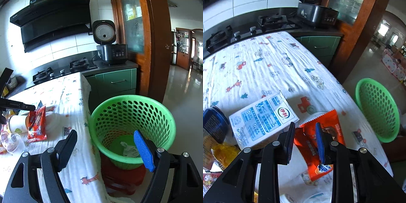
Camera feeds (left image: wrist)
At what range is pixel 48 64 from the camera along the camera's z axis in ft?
3.403

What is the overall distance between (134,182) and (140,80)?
83.7 centimetres

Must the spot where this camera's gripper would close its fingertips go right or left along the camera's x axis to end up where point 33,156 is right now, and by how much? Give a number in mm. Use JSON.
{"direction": "left", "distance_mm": 68}

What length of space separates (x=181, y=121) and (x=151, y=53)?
1144 mm

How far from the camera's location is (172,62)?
11.317 ft

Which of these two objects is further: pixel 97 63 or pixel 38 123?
pixel 97 63

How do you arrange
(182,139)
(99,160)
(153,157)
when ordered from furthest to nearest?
(182,139) → (99,160) → (153,157)

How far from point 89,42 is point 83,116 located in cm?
109.0

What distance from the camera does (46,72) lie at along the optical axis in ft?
2.751

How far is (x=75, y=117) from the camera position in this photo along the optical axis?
28.4cm

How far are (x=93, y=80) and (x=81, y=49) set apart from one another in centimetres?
59.8

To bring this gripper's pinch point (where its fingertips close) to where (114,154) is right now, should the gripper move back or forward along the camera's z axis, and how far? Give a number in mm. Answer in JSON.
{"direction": "forward", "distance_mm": 62}

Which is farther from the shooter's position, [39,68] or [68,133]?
[39,68]

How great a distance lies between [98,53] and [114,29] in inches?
14.41

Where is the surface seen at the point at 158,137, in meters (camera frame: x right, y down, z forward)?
(0.215, 0.131, 0.296)

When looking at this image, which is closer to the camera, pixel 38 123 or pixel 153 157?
pixel 153 157

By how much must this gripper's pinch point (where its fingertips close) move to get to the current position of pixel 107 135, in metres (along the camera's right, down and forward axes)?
(0.019, 0.105, 0.270)

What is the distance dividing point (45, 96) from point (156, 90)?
36.39 inches

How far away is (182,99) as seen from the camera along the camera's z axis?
4.753ft

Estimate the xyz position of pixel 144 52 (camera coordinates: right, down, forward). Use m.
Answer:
(0.363, -0.419, 0.684)

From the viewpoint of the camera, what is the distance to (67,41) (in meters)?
0.959

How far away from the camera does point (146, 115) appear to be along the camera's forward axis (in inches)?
14.36

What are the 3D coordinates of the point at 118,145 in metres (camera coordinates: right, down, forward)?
(0.078, 0.211, 0.424)

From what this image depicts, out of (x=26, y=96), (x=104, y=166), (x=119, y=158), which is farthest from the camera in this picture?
(x=26, y=96)

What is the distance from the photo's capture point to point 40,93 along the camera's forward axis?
0.485 meters

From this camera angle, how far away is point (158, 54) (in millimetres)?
628

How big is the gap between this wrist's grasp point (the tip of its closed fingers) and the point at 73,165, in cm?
11.5
